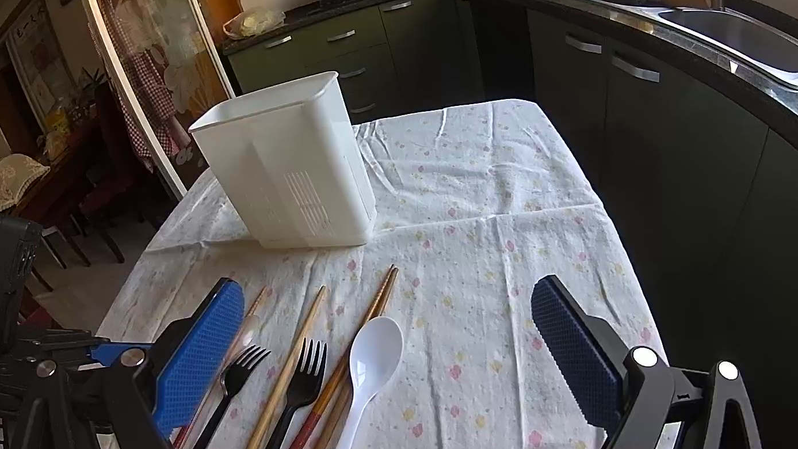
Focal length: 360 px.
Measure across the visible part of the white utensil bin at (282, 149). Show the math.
Physical size ≈ 16.3 cm
Edges: (260, 90), (307, 246)
Apparent size = sqrt((307 - 260)^2 + (246 - 90)^2) = 163 px
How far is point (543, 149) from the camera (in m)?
0.391
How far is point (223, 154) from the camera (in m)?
0.299
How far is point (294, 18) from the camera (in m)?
1.824
